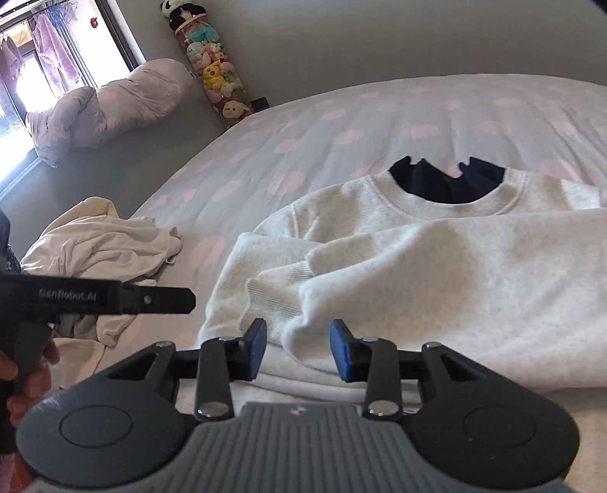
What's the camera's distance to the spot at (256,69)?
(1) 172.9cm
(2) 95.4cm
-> 1
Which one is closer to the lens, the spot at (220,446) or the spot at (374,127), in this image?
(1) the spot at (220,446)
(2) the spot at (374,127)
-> 1
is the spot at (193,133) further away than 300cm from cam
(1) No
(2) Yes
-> 1
